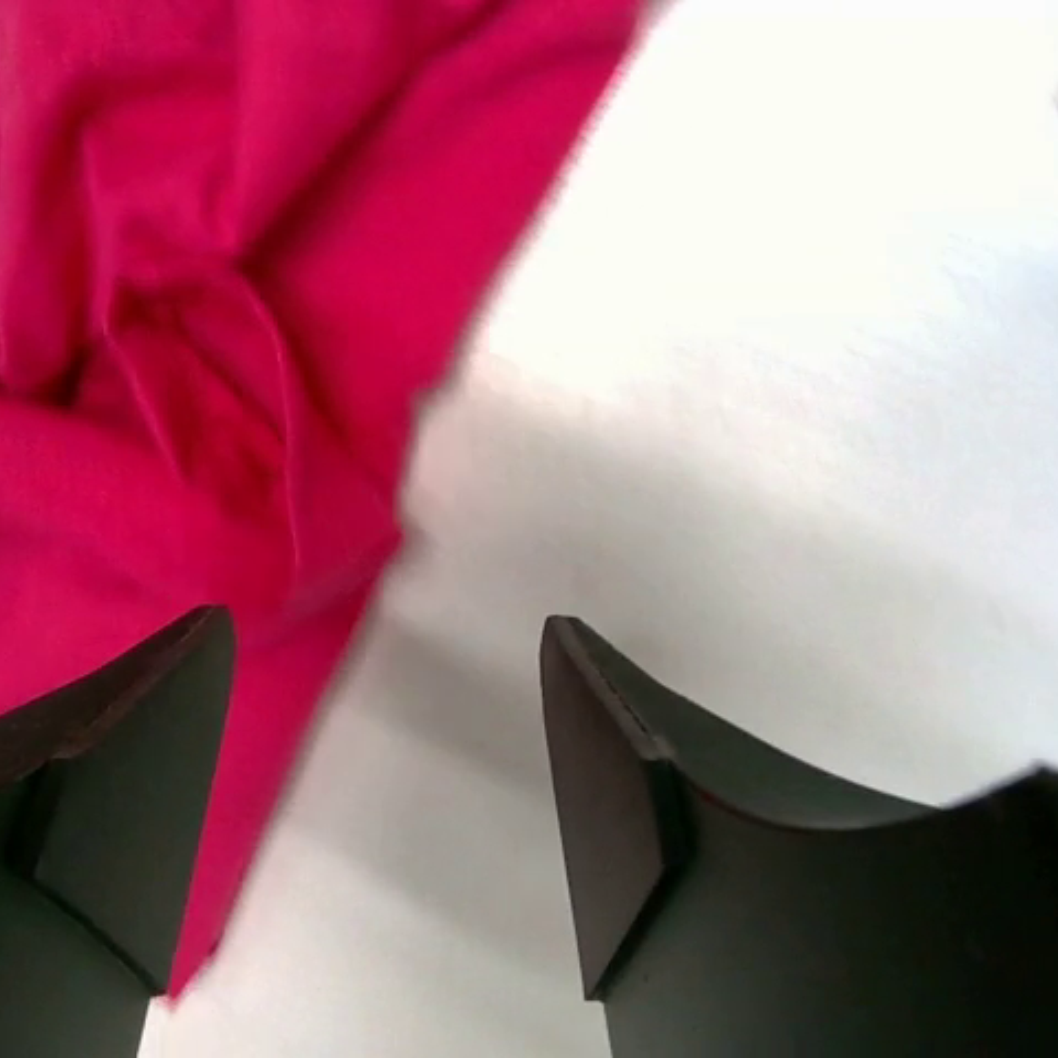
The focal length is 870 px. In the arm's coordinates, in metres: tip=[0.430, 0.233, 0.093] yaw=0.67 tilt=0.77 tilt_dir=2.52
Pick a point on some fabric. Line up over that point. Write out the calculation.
Fabric: at (102, 287)
Spot straight below the gripper: (471, 562)
Gap right in the image ≈ -0.091 m
Gap up in the image ≈ 0.068 m
Image right, in the arm's axes = (cos(yaw), sin(yaw)) = (cos(0.67), sin(0.67)) = (0.784, 0.621)
Image up, in the arm's axes = (-sin(yaw), cos(yaw)) = (-0.621, 0.784)
Move = gap right × image right + gap up × image up = -0.091 × (0.784, 0.621) + 0.068 × (-0.621, 0.784) = (-0.114, -0.003) m
Target = tip + move = (0.430, 0.233) + (-0.114, -0.003) = (0.316, 0.230) m
Length of the move = √((-0.114)² + (-0.003)²) = 0.114 m
Lined up before moving (within 0.02 m)? 0.114 ≥ 0.02, so no
